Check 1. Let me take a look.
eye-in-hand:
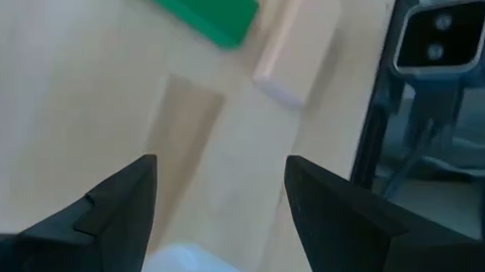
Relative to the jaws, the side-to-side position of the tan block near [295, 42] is 0.040 m right.
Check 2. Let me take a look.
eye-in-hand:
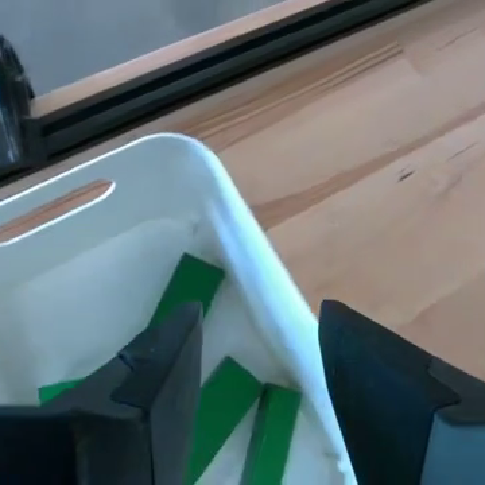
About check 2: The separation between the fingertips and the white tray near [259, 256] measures 0.073 m.
